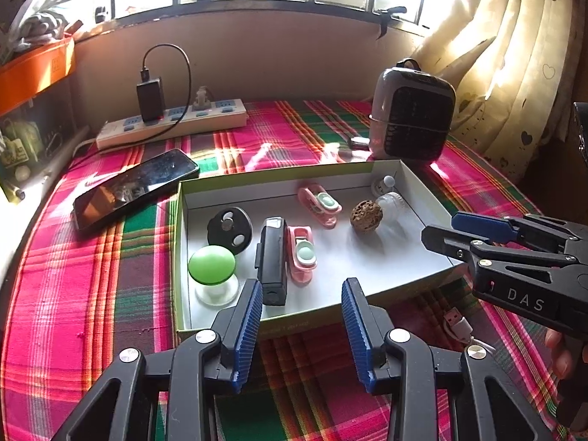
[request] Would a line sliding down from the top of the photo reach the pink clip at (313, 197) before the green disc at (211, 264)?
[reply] yes
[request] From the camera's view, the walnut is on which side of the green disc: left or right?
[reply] right
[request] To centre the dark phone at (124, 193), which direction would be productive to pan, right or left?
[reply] left
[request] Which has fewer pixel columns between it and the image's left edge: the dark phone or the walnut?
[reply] the dark phone
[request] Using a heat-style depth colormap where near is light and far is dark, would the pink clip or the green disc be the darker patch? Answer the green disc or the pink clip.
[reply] the pink clip
